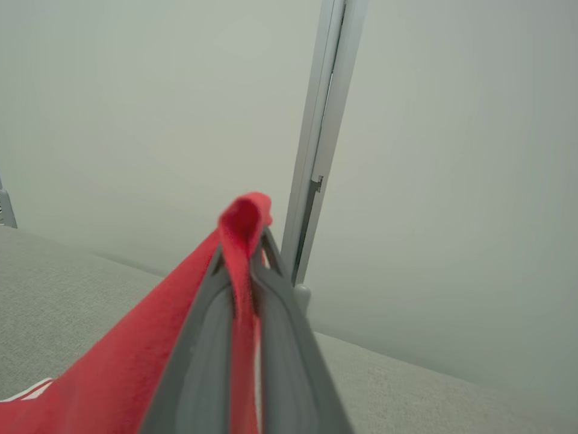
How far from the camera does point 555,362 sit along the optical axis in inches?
22.82

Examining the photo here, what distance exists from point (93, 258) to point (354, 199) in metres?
0.477

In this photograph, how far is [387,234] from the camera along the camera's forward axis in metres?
0.578

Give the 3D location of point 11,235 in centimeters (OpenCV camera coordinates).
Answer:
(-51.3, 3.6, 47.2)

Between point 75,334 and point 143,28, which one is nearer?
point 75,334

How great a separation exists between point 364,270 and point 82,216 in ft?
2.566

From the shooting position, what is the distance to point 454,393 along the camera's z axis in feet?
1.186

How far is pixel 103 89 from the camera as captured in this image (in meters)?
0.615

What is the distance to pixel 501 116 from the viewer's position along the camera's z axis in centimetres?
46.3

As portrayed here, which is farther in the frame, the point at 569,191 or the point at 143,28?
the point at 143,28

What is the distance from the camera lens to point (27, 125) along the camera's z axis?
2.351 feet

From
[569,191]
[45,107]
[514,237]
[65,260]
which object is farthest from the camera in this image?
[45,107]

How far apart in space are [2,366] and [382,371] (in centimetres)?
42.0

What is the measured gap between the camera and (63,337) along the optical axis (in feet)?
0.991

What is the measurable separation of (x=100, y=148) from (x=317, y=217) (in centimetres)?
56.3

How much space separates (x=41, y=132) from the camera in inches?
28.10

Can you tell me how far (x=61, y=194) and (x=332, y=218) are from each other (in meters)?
0.776

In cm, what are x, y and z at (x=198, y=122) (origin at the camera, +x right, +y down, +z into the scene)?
(-18.9, -19.7, 59.1)

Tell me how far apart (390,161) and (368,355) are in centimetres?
31.4

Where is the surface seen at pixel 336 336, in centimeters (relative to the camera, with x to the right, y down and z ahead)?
(10.9, 27.7, 70.0)

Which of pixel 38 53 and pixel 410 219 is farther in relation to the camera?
pixel 38 53

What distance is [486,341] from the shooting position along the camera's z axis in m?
0.603

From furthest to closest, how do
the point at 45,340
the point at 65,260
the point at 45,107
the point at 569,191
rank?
the point at 45,107
the point at 569,191
the point at 65,260
the point at 45,340
